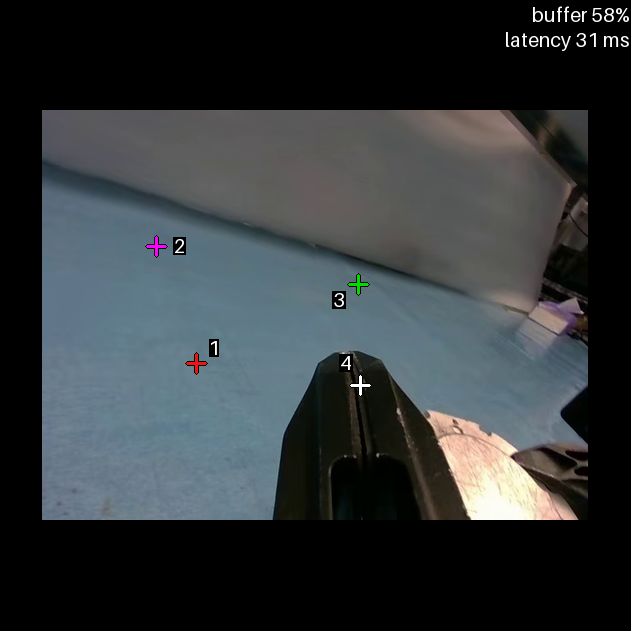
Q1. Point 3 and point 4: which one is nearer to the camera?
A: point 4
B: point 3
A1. A

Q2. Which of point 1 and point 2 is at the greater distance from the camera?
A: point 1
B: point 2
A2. B

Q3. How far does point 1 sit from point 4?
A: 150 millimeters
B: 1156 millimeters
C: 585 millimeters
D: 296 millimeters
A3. A

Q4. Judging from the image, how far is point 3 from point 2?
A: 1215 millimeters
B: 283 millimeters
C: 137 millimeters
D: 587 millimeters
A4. B

